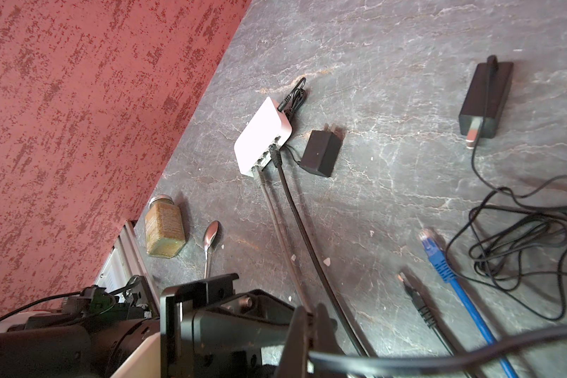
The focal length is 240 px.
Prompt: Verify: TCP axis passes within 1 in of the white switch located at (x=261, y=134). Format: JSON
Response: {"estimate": false}

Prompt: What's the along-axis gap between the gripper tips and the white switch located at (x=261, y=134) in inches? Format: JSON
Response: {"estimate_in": 11.6}

